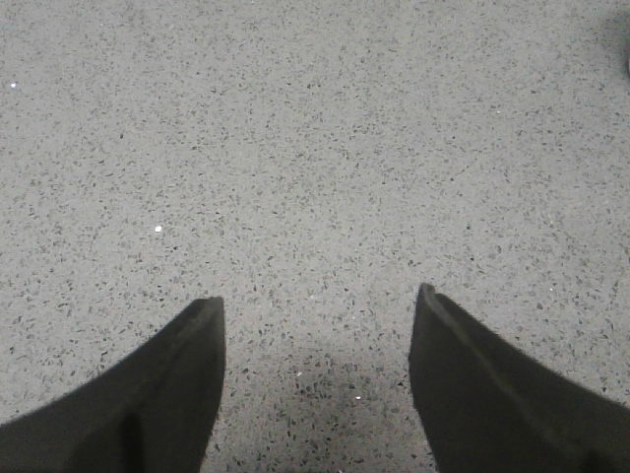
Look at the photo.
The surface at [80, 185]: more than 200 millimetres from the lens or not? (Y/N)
Y
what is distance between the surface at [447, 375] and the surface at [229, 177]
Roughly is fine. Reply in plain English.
Best guess: 218 millimetres.
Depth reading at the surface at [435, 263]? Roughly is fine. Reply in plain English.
Close to 264 millimetres.
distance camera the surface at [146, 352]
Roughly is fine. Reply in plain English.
Maybe 88 millimetres.
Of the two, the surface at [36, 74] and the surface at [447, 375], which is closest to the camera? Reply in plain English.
The closer one is the surface at [447, 375].
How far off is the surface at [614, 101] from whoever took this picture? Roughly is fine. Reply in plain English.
Its depth is about 318 millimetres.
